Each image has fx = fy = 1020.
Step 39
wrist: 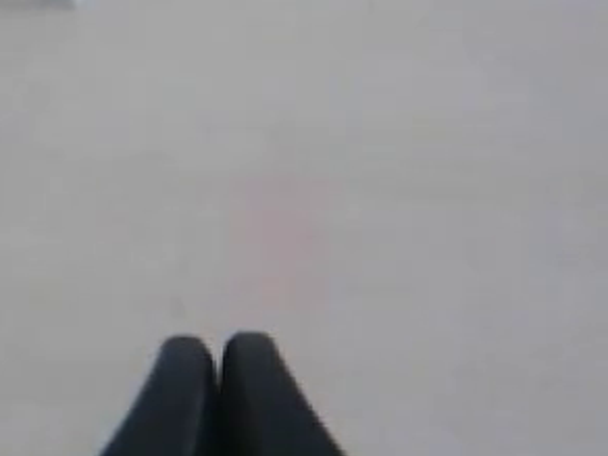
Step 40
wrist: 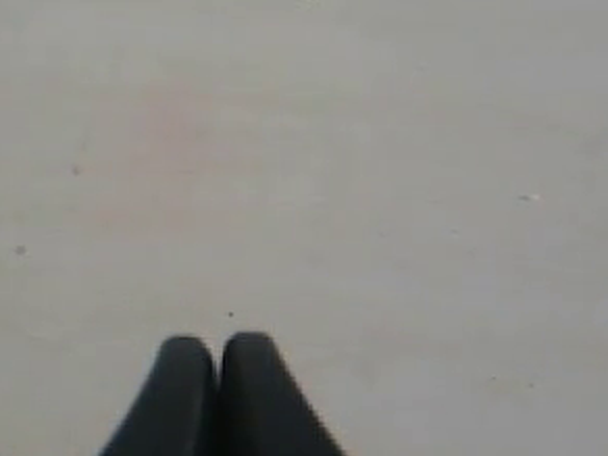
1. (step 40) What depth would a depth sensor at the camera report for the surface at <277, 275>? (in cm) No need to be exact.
39 centimeters.
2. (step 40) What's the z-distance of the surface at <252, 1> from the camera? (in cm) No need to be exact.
56 centimeters.
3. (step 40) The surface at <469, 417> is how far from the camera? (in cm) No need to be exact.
34 centimeters.
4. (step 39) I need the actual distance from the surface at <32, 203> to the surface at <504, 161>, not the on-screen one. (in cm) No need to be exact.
20 centimeters.
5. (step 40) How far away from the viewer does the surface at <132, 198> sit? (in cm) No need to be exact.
42 centimeters.
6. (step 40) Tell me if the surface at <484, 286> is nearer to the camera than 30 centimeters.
No.
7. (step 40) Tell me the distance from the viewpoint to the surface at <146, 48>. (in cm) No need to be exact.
52 centimeters.
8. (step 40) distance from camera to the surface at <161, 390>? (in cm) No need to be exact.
10 centimeters.
